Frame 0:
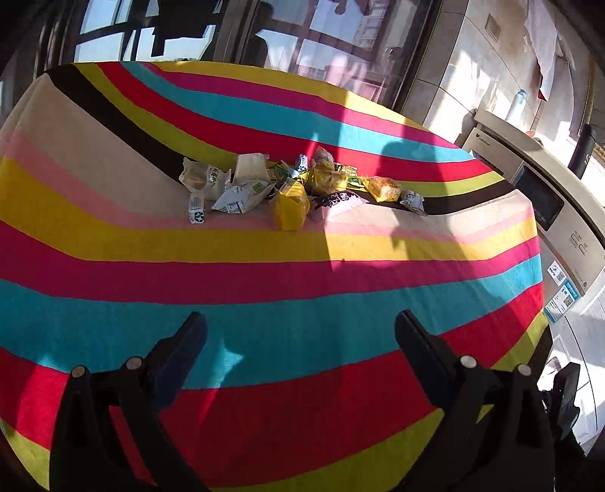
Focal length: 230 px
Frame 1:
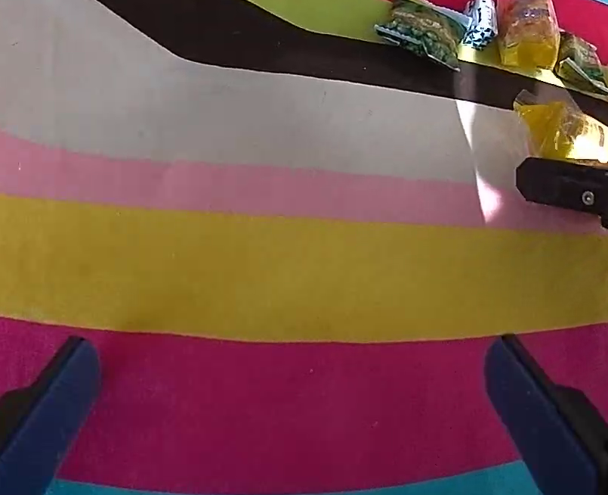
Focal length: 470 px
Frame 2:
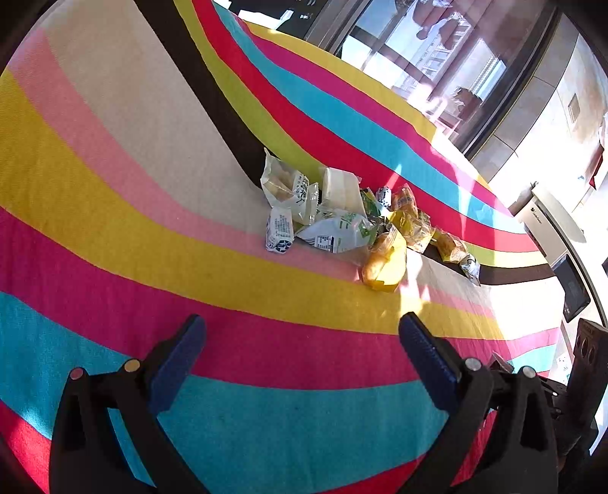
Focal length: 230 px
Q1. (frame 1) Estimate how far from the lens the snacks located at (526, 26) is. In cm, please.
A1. 24.5

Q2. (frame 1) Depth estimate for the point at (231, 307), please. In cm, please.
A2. 13.6

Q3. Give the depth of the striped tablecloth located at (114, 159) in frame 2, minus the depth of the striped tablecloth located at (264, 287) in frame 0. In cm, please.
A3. -9.6

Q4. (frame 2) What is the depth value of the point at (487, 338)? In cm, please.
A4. 26.0

